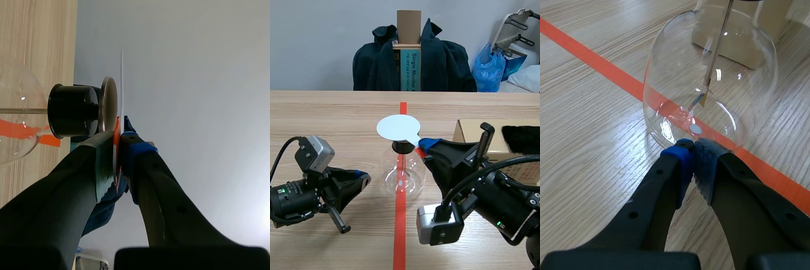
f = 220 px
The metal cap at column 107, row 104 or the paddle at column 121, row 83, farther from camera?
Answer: paddle
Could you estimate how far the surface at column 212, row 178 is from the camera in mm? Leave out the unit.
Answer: 1316
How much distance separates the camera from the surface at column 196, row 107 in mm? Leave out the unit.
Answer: 1016
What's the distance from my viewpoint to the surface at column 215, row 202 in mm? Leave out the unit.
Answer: 1462
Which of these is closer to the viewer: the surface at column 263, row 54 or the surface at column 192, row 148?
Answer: surface at column 263, row 54
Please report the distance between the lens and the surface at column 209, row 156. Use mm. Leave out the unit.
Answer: 1206
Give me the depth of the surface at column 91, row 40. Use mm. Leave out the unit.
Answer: 844
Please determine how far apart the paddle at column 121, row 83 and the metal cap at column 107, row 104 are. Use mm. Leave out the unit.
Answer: 836
